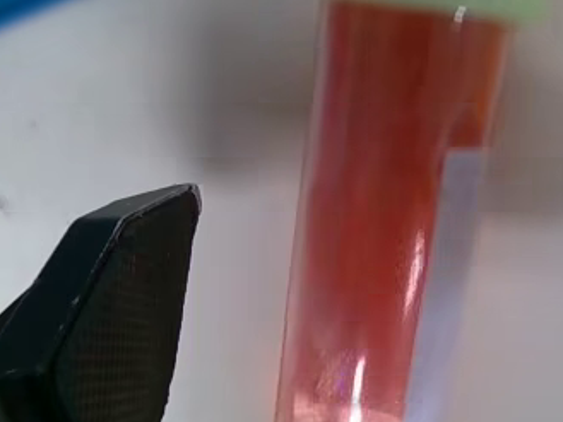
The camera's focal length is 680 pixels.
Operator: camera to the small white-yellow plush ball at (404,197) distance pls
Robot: not in the image
